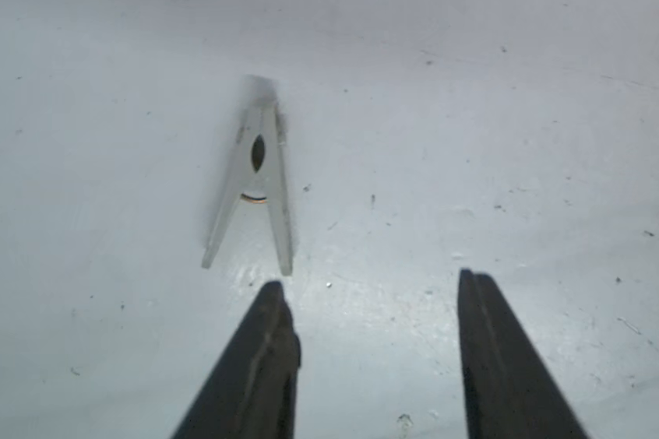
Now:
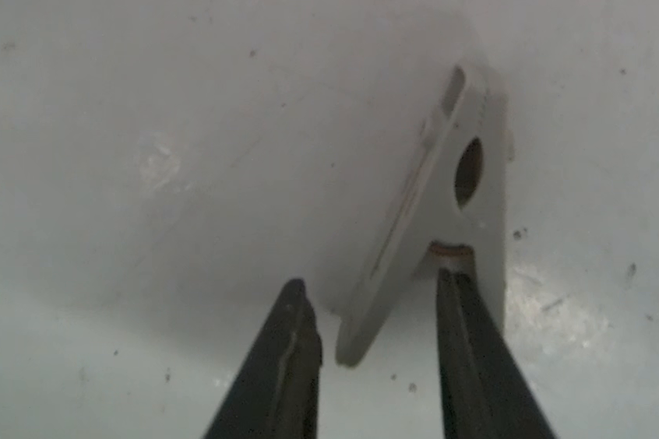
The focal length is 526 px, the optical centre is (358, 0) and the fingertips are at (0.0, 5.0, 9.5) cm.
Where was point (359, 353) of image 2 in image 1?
[210, 260]
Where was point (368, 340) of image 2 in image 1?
[214, 252]
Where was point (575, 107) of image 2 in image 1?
[319, 114]
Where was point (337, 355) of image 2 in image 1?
[202, 267]
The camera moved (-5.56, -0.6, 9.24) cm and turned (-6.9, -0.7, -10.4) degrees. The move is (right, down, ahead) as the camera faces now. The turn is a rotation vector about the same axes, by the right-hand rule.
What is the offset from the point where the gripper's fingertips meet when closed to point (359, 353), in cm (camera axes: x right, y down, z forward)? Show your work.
In image 1: (210, 260)
Lens distortion: small
Without the rotation = (210, 260) rotated by (6.9, 0.7, 10.4) degrees = (187, 157)
Parallax in y = 157 − 353 = -196 px
Pixels from centre = 157 − 0 = 157 px
Depth = (focal length × move down − pixels from centre × move ahead) ÷ parallax = (526 × (-0.6) − 157 × 9.24) ÷ (-196) = (-315.6 − 1450.68) ÷ (-196) = -1766.28 ÷ (-196) = 9.0 cm
Right of the camera ≈ 0.0 cm
Down from the camera ≈ 5.7 cm
Offset = (right, down, depth) − fingertips = (0.0, 5.7, 9.0) − (0.0, 5.0, 9.5) = (0.0, 0.7, -0.5) cm
If I closed now, would that point be between the fingertips? yes
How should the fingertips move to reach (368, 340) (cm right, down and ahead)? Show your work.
In image 1: (214, 252)
Lens distortion: small
Without the rotation = (214, 252) rotated by (6.9, 0.7, 10.4) degrees = (192, 150)
Parallax in y = 150 − 340 = -190 px
Pixels from centre = 150 − 0 = 150 px
Depth = (focal length × move down − pixels from centre × move ahead) ÷ parallax = (526 × (-0.6) − 150 × 9.24) ÷ (-190) = (-315.6 − 1386) ÷ (-190) = -1701.6 ÷ (-190) = 9.0 cm
Right of the camera ≈ 0.1 cm
Down from the camera ≈ 5.5 cm
Offset = (right, down, depth) − fingertips = (0.1, 5.5, 9.0) − (0.0, 5.0, 9.5) = (0.1, 0.5, -0.5) cm
If I closed now, would that point be between the fingertips? yes
